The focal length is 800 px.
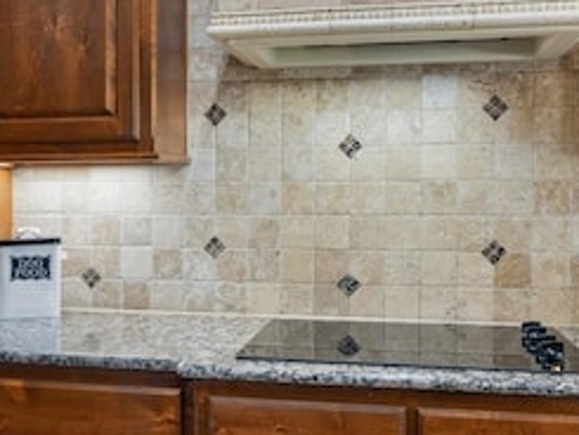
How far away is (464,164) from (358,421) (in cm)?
94

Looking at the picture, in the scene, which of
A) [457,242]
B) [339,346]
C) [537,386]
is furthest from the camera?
[457,242]

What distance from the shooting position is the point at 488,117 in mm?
2338

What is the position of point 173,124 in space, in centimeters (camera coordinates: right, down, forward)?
(-34, -28, 232)

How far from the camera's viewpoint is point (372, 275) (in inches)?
94.8

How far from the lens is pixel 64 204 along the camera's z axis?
2.56 meters

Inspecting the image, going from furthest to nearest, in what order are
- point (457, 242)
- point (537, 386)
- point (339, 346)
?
1. point (457, 242)
2. point (339, 346)
3. point (537, 386)

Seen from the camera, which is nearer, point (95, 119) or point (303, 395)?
point (303, 395)

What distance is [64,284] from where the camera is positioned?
2.56 m

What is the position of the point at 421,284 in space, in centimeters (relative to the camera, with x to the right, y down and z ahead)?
(38, 20, 239)

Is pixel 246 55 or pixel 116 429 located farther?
pixel 246 55

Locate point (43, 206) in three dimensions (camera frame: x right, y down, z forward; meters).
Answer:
(-0.81, -0.04, 2.57)

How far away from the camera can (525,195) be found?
7.66ft

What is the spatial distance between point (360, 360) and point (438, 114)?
0.88m

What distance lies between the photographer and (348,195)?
7.90 ft

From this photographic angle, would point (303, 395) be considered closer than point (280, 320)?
Yes

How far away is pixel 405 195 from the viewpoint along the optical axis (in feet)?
7.83

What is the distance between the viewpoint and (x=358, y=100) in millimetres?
2387

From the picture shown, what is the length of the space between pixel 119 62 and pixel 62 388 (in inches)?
34.5

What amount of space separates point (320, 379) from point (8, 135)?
3.74 feet

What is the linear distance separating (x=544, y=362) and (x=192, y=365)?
76 centimetres

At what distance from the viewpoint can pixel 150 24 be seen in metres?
2.13

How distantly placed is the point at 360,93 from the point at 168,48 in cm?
58
